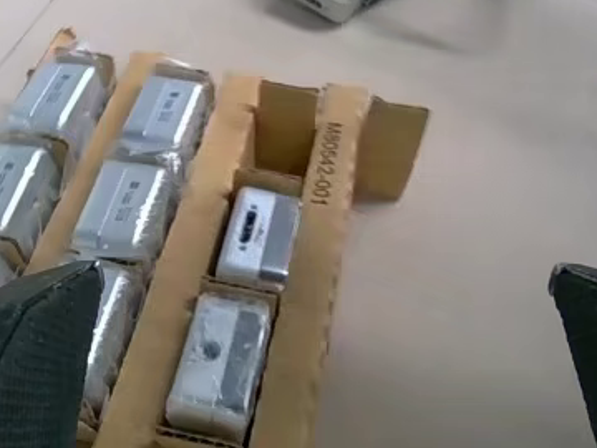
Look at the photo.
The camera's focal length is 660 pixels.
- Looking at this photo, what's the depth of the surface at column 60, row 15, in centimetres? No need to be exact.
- I'd say 36 centimetres.
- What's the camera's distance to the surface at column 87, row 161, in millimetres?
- Its depth is about 238 millimetres.
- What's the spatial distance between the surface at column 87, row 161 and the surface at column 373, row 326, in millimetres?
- Somewhere around 124 millimetres.
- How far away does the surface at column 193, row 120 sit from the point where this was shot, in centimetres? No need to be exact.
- Around 25 centimetres.
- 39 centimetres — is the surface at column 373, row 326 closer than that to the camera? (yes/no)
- yes
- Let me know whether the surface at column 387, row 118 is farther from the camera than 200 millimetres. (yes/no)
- yes
